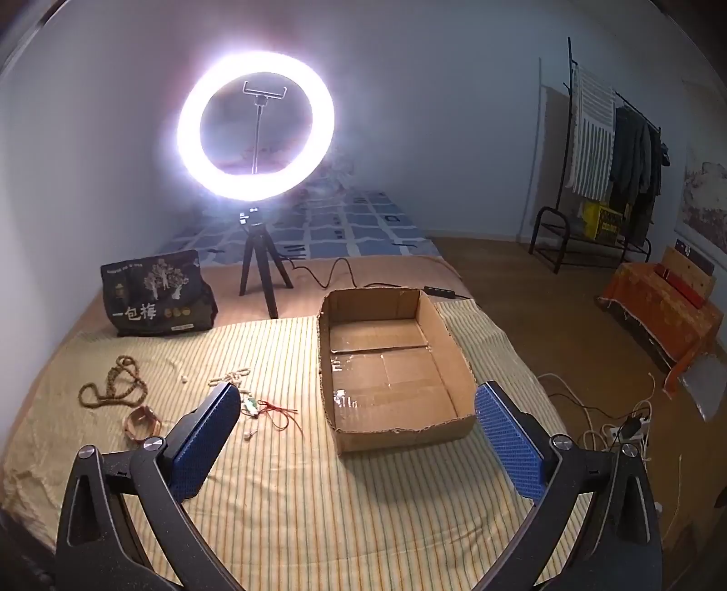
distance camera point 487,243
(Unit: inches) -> 71.7
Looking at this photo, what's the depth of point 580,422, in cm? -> 60.4
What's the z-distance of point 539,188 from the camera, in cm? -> 169.1
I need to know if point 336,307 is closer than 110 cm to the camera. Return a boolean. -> true
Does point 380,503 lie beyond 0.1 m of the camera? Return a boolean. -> true
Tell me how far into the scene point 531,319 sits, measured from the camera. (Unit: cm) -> 107.6
